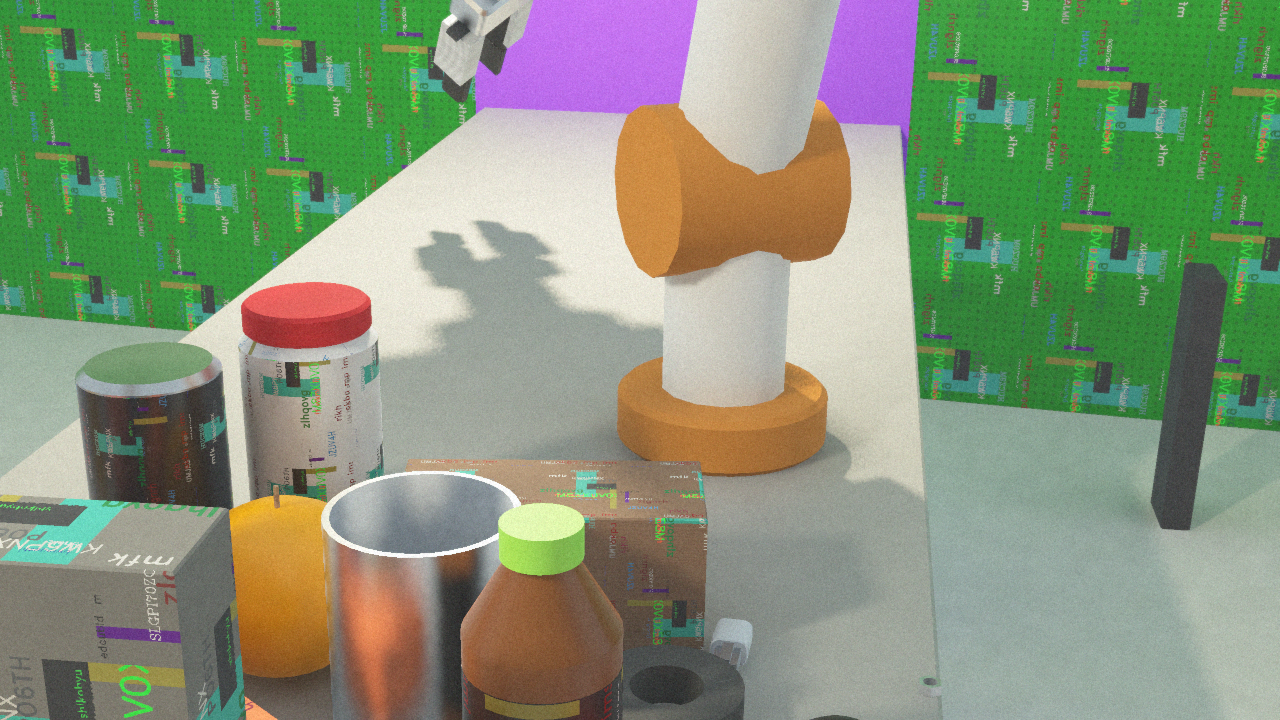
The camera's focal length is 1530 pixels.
Question: whether the mug seen at (406, 595) is farther from the viewer than the jar seen at (310, 390)
Answer: nope

Question: Which of these two is further from the camera: the plug seen at (732, 641), the surface at (369, 78)?
Answer: surface at (369, 78)

Question: distance camera the surface at (73, 414)
Measure in mm.
Answer: 3014

Question: Depth reading at the surface at (512, 710)? Measure in mm.
Answer: 527

Question: How much deeper does the surface at (96, 495) sit in the image than the bottle seen at (542, 628)? Measure in mm.
Answer: 191

Question: Which one's nearer, the surface at (807, 48) or the surface at (392, 614)?
Answer: surface at (392, 614)

